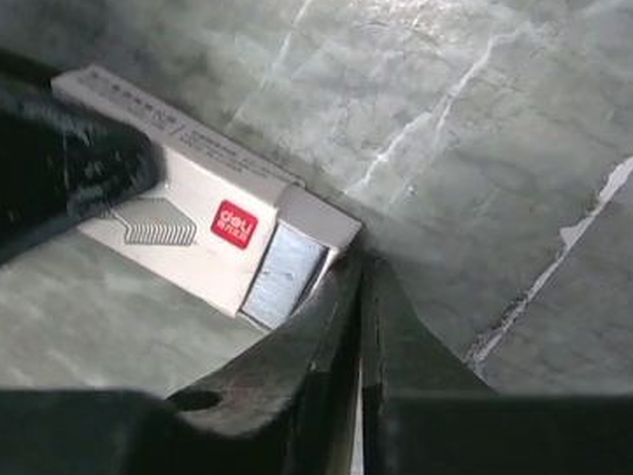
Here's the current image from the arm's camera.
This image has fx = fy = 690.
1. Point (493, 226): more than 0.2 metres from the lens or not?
No.
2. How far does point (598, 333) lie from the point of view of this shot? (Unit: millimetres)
138 millimetres.
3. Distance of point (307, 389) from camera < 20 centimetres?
Yes.
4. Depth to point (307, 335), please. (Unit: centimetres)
9.9 centimetres.
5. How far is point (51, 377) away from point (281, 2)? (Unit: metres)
0.138 metres.
